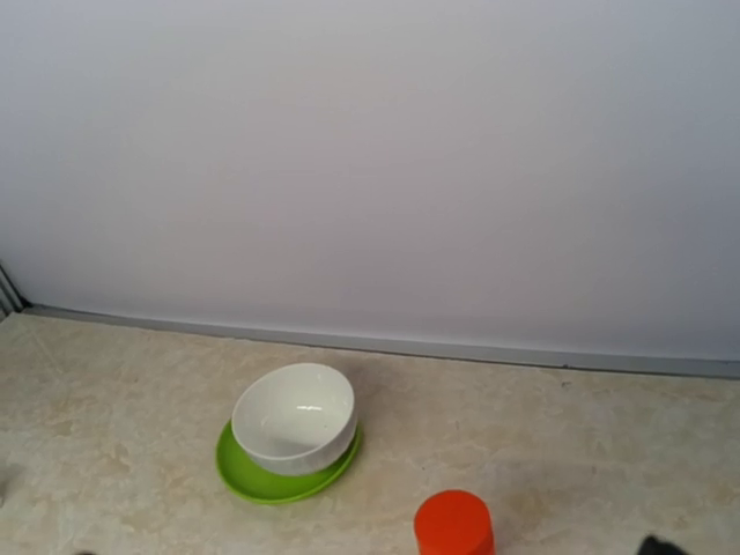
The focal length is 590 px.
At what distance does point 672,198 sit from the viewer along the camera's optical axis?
489mm

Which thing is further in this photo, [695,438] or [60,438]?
[60,438]

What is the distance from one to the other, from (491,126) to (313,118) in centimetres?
17.3

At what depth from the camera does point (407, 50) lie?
0.492 m

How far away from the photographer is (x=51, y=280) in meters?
0.912

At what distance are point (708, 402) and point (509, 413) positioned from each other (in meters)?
0.197

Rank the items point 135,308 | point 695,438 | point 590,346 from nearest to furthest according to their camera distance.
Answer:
point 695,438, point 590,346, point 135,308

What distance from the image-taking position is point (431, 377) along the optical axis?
630 millimetres

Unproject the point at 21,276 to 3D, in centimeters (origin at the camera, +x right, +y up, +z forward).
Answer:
(-59.9, 0.2, 94.4)

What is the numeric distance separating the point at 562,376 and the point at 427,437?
15.6 cm

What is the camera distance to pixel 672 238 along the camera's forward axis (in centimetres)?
51.1

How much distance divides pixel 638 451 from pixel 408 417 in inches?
8.89

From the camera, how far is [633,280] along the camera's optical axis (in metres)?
0.552

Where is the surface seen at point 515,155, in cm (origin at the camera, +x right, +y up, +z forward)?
(13.6, 11.1, 51.8)

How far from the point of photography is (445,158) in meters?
0.544

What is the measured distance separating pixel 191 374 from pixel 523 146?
18.75 inches

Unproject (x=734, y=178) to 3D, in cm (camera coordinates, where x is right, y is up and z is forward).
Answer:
(32.0, 8.6, 45.6)

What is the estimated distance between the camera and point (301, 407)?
58.3cm

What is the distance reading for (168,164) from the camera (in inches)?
26.25

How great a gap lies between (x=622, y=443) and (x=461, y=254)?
24.4cm

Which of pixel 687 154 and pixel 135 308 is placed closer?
pixel 687 154

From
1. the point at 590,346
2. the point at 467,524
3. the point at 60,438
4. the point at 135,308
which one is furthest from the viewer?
the point at 135,308
